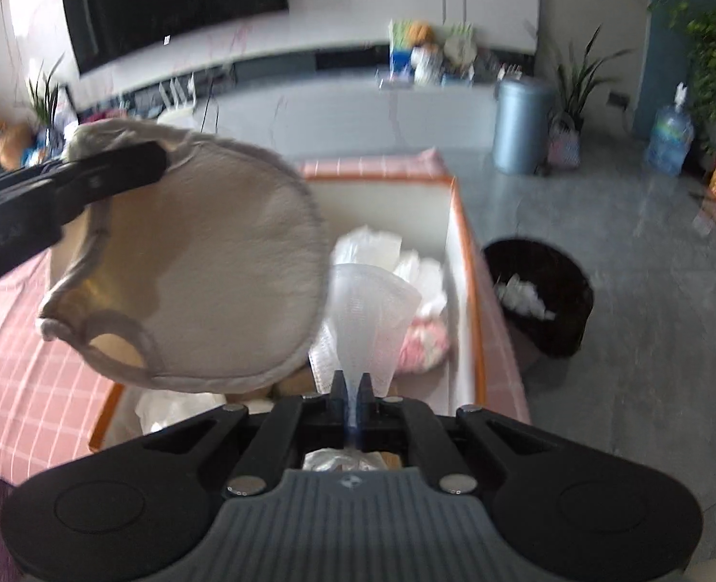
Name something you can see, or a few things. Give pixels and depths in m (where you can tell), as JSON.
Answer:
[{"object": "black bin", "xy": [542, 294], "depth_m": 0.704}, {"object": "pink checked tablecloth", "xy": [32, 366]}, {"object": "clear white mesh bag", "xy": [374, 318]}, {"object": "orange box", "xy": [465, 280], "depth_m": 0.237}, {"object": "cap", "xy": [206, 280]}]

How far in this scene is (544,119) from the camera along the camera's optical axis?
3.849ft

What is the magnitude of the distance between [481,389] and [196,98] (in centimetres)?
183.9

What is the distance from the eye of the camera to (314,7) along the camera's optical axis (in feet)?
4.081

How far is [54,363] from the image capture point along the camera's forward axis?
331 mm

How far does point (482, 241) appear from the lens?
1082 millimetres

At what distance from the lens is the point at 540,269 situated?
69.7cm

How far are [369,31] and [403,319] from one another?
168.7 cm

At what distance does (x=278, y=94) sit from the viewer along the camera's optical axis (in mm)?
1378

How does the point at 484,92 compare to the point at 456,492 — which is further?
the point at 484,92

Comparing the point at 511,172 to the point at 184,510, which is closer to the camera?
the point at 184,510

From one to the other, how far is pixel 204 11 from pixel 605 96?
2092 millimetres

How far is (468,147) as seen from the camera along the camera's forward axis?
4.970 ft

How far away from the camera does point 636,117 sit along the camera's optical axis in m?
1.486

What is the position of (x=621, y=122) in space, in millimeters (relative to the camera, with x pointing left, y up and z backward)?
(-1567, 1003, -1535)

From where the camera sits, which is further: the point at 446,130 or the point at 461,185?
the point at 446,130

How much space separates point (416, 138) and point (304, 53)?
676 mm

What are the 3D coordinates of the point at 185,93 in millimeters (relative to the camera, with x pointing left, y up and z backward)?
(848, 982, -1442)
